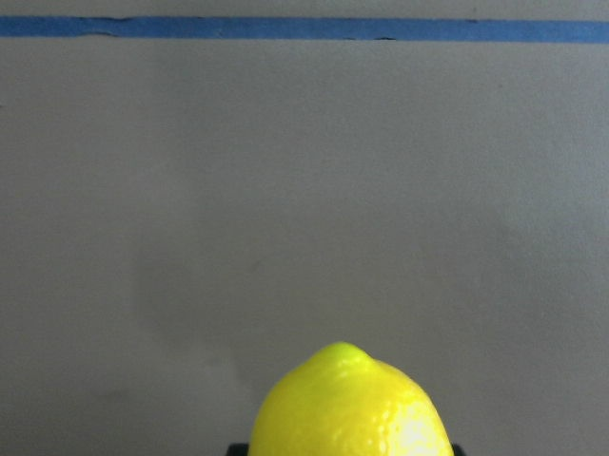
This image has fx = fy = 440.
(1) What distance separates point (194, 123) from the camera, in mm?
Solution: Approx. 204 mm
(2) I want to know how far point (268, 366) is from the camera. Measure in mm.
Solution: Approx. 203 mm
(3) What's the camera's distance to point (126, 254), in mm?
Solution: Approx. 205 mm
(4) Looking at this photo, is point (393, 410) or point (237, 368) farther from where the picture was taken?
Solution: Point (237, 368)
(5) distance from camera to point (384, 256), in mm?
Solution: Approx. 202 mm
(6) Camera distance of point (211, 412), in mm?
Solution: Approx. 203 mm
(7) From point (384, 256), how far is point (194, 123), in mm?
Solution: Approx. 107 mm
